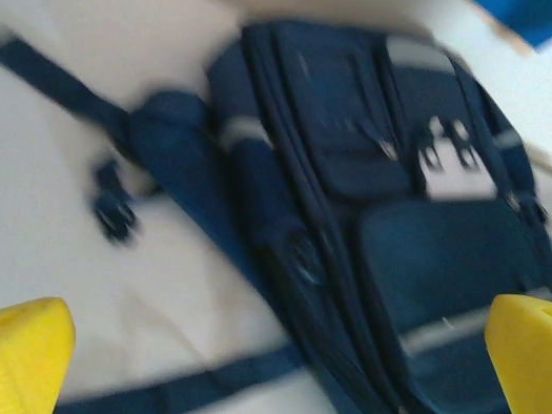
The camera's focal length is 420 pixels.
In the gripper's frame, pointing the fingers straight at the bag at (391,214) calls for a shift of 9.0 centimetres right and 10.3 centimetres down.
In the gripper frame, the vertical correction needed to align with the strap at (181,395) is 14.7 centimetres down.
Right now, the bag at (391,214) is 24.7 centimetres from the gripper tips.
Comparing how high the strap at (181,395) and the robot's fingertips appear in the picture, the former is lower.
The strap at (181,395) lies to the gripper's left.
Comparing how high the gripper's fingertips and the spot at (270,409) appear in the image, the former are higher.
